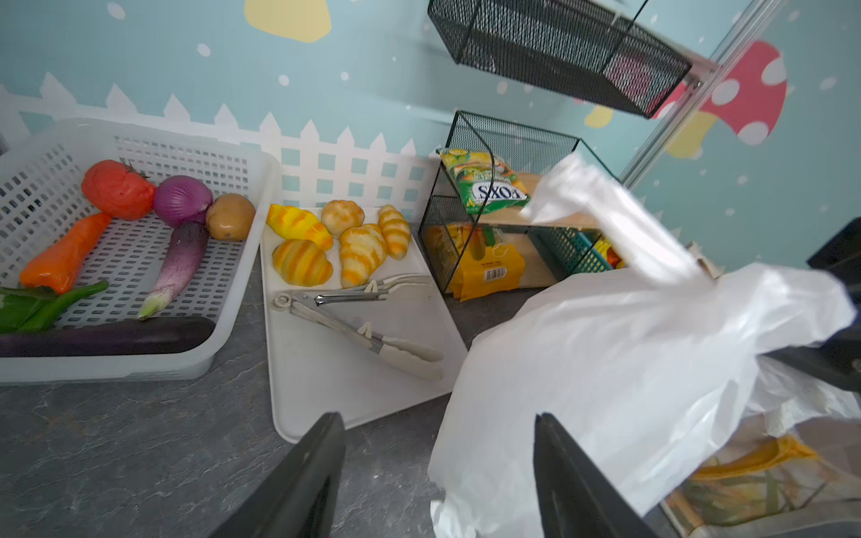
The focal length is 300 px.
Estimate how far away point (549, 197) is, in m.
0.162
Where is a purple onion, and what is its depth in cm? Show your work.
Pixel: (184, 197)
Edges: (172, 227), (190, 177)
Size in pixels = √((190 − 172)² + (227 − 177)²) = 53 px
Real size ≈ 7.2 cm
Depth = focal length × real size ÷ size in pixels = 300 × 7.2 ÷ 53 = 40.8 cm
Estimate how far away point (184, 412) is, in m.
0.319
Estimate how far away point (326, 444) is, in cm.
8.2
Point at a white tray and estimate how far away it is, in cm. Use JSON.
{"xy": [327, 374], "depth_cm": 38.8}
